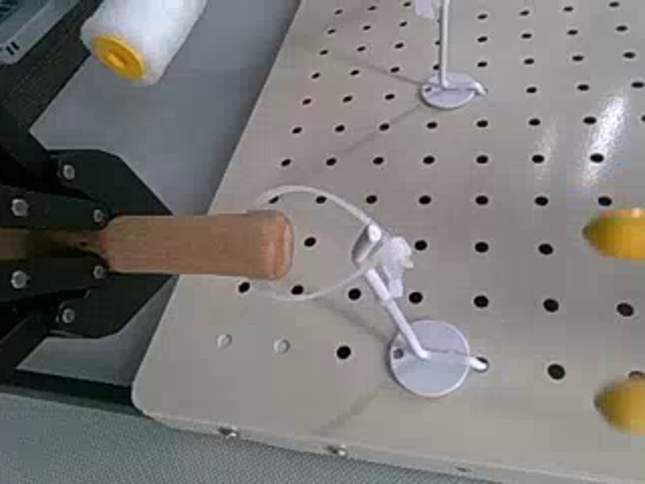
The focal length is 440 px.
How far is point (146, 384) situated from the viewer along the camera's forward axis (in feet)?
0.68

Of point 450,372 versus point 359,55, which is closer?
point 450,372

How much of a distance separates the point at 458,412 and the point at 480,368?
20mm

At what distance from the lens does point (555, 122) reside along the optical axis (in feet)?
0.78

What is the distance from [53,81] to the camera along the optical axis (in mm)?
454

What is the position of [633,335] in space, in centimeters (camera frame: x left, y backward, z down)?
(-12.5, -16.6, 3.8)

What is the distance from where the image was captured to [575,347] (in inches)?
6.66

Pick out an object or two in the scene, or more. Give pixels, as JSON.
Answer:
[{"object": "white wire hook", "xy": [381, 259]}, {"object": "handle", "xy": [174, 247]}]

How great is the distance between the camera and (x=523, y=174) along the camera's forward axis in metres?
0.22

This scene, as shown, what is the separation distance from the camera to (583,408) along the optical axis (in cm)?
15.6

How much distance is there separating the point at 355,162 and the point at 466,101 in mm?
79

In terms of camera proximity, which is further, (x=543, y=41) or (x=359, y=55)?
(x=359, y=55)

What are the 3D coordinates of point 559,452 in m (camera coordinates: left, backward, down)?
(-0.086, -0.151, 0.076)

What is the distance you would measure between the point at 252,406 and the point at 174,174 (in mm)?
209

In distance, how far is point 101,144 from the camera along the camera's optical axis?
38.6cm

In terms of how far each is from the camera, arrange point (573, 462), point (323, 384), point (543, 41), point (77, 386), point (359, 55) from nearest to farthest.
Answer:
point (573, 462)
point (323, 384)
point (77, 386)
point (543, 41)
point (359, 55)

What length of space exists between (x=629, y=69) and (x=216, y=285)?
270mm

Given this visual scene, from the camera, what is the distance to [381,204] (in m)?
0.23
